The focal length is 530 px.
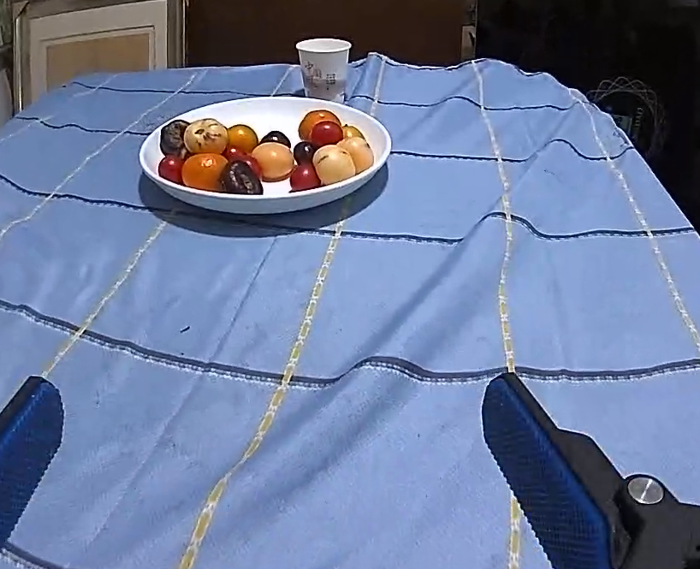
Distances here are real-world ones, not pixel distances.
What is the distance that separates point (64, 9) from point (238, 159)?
4.709 feet

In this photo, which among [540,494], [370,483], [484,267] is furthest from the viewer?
[484,267]

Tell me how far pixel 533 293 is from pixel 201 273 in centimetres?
25.9

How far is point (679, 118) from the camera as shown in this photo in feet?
4.463

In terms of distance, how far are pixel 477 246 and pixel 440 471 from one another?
20.1cm

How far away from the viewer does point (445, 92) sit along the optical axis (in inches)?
28.52

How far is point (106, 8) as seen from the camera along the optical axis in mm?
1340

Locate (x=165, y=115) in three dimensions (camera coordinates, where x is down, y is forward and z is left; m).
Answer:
(-0.232, 0.665, 0.250)

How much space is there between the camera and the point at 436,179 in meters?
0.529

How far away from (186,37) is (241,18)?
7.21 inches

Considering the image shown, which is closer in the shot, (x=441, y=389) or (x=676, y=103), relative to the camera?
(x=441, y=389)

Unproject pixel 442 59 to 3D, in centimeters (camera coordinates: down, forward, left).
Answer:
(-64.8, 143.3, -28.8)

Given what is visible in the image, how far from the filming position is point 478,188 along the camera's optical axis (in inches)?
20.28

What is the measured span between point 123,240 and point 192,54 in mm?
1246

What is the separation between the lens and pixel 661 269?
401 mm

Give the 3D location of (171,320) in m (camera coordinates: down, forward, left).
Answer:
(0.027, 0.362, 0.127)

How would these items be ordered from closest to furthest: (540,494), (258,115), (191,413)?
1. (540,494)
2. (191,413)
3. (258,115)

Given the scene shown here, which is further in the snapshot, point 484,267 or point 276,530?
point 484,267

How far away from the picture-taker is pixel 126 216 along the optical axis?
0.464 meters

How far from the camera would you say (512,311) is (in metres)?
0.377

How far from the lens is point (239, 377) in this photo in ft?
1.065

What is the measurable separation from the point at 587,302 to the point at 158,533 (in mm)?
332
